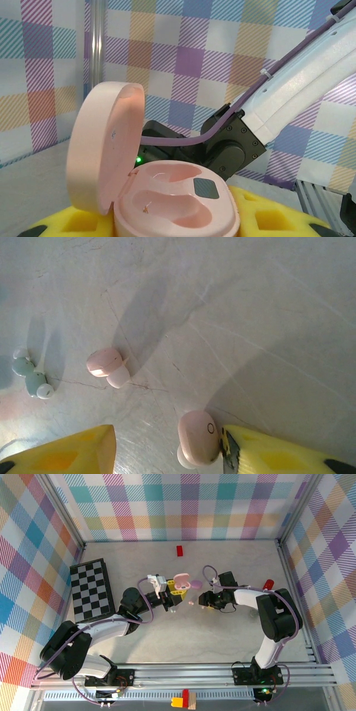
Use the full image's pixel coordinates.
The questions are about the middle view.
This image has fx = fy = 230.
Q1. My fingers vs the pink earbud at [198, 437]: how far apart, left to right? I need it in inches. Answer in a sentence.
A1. Lining my fingers up with the pink earbud at [198, 437] takes a sideways move of 0.5 in right.

